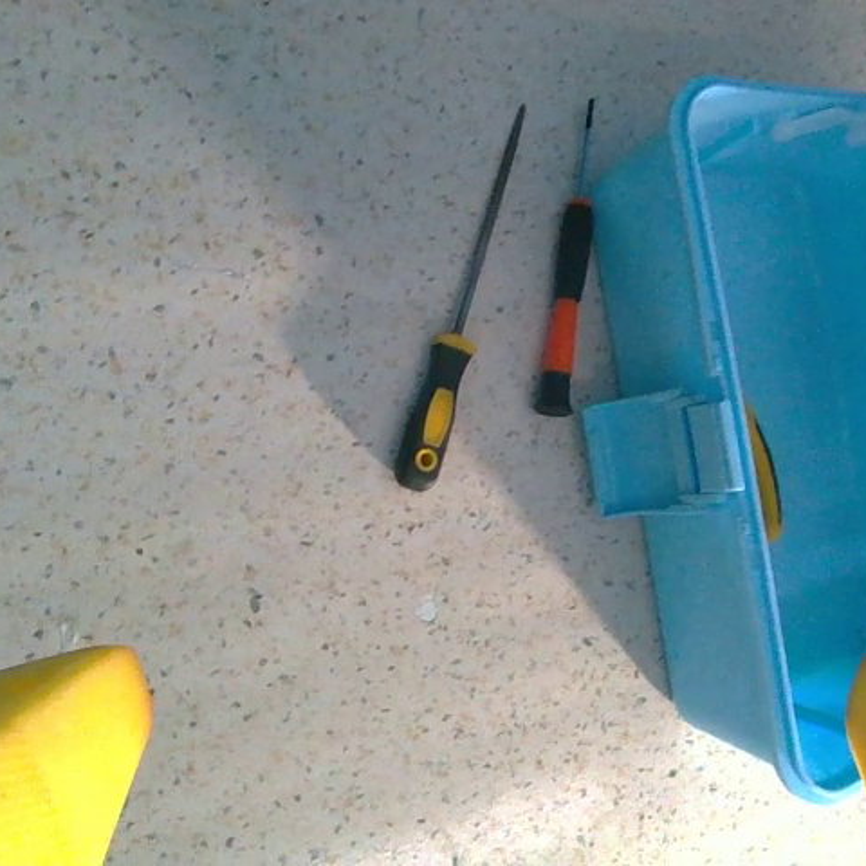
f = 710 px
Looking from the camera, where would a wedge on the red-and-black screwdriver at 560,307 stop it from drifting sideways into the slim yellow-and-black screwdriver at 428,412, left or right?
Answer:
left
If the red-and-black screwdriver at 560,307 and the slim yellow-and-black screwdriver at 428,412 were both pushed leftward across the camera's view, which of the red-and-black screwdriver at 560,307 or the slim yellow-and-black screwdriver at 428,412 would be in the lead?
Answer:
the slim yellow-and-black screwdriver
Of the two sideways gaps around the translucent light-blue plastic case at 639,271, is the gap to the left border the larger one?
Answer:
yes
